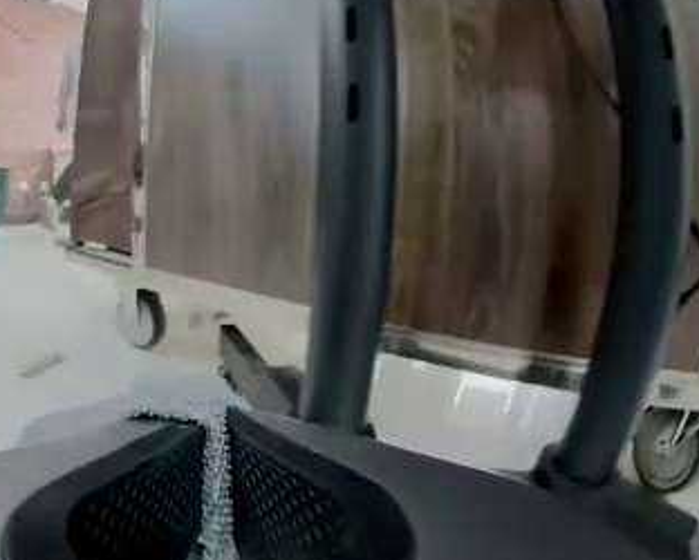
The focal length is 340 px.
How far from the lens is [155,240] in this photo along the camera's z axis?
45.7 centimetres

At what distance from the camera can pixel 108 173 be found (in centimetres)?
52.9

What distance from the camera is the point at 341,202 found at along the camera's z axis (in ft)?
0.692

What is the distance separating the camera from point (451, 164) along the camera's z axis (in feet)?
1.061

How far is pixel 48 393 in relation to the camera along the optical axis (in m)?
0.377

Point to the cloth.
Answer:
(207, 538)

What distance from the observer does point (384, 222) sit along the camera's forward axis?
0.713ft

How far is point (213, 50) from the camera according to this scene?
37.3cm

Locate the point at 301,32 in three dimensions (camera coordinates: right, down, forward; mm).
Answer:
(-38, -296, 344)

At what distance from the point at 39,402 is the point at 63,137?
3.877 m

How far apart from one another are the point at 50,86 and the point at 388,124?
13.765 ft

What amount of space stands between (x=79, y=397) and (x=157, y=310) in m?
0.218

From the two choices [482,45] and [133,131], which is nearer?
[482,45]

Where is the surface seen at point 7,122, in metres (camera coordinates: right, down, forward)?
(-3.187, -1.500, 1.878)

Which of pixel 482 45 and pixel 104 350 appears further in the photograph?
pixel 104 350

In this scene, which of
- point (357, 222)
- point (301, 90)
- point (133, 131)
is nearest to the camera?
point (357, 222)

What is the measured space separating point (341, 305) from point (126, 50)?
2.170ft

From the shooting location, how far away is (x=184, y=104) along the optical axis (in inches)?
15.73
